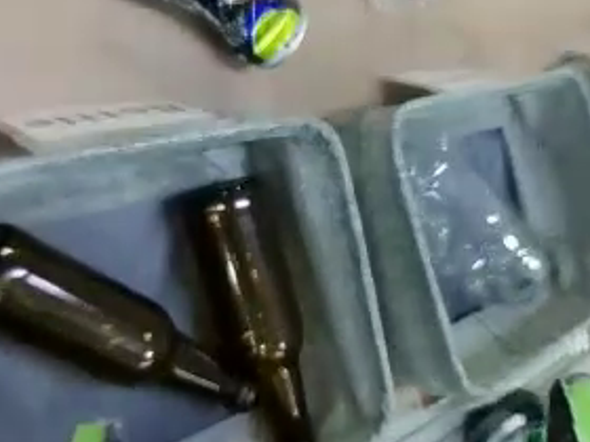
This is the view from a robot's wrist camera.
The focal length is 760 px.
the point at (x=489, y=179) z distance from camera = 71.9 centimeters
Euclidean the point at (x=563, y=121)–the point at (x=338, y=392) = 37.3 centimeters
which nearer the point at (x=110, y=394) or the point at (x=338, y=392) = the point at (x=110, y=394)
